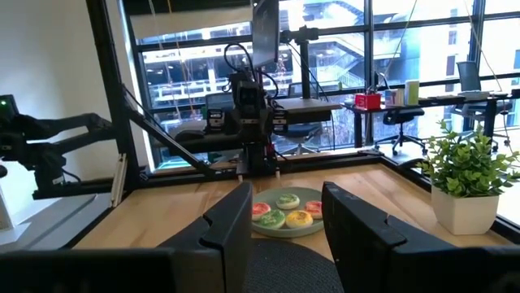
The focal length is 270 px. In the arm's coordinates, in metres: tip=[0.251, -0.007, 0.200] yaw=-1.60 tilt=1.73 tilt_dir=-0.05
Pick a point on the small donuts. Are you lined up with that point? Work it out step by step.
Small donuts: pixel (288, 201)
Where the gripper would land if it went straight down: below the image
Error right in the image: about 0.019 m
Error up in the image: about 0.408 m
Image right, in the arm's axes = (cos(yaw), sin(yaw)) = (cos(-1.60), sin(-1.60)) = (-0.029, -1.000)
Image up, in the arm's axes = (-sin(yaw), cos(yaw)) = (1.000, -0.029)
Move = error right * image right + error up * image up = 0.019 * (-0.029, -1.000) + 0.408 * (1.000, -0.029) = (0.407, -0.031) m
New position = tip + move = (0.251, -0.007) + (0.407, -0.031) = (0.658, -0.038) m
Distance to move = sqrt(0.407^2 + (-0.031)^2) = 0.408 m
Lined up (within 0.02 m)? 0.408 >= 0.02, so no
